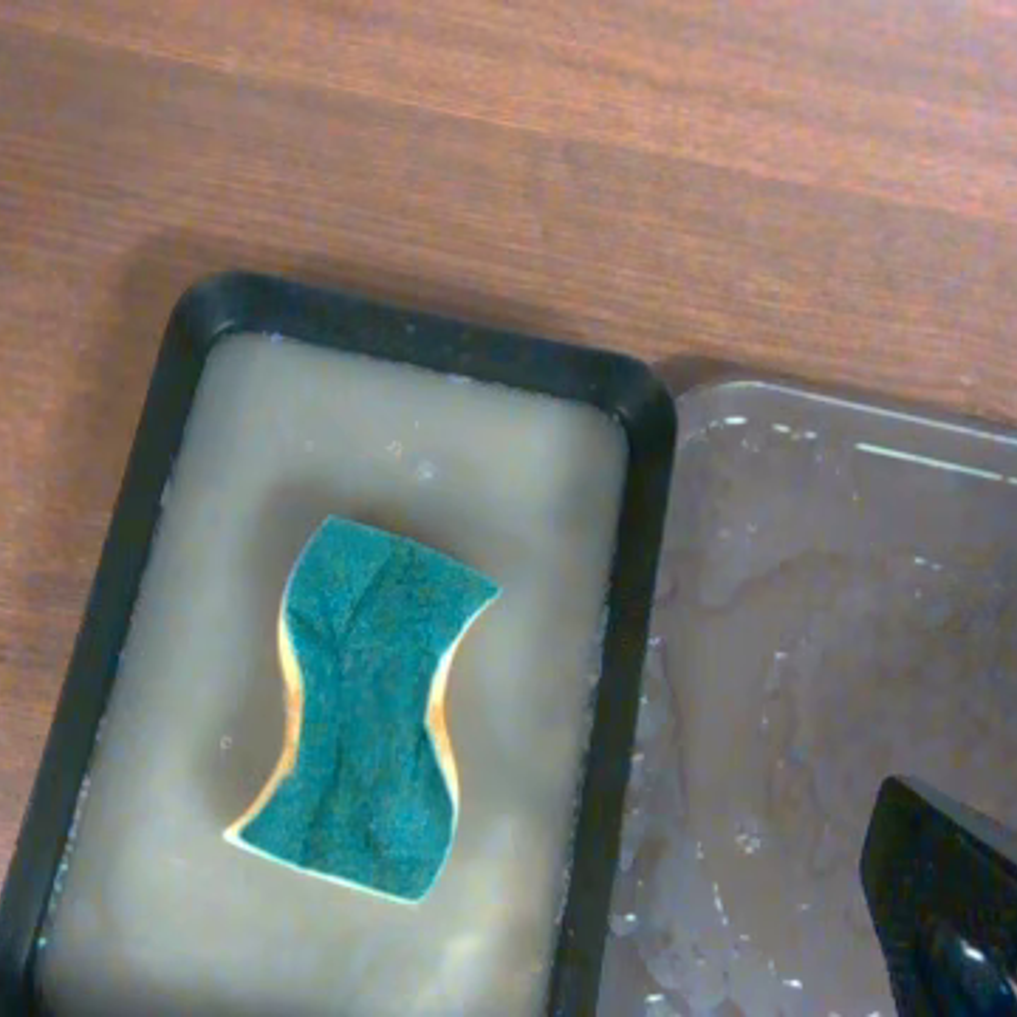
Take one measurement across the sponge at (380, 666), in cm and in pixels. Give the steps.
Actual size ≈ 10.9 cm
Endpoints: (330, 878), (410, 540)
Apparent size = √((410 − 330)² + (878 − 540)²) = 347 px
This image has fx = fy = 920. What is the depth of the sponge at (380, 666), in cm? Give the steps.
Depth = focal length × actual size / apparent size = 920 × 10.9 / 347 = 28.9 cm
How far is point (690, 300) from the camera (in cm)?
39.8
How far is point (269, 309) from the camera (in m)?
0.357
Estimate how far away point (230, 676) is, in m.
0.335
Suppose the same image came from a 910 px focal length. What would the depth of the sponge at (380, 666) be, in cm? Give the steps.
Depth = focal length × actual size / apparent size = 910 × 10.9 / 347 = 28.6 cm
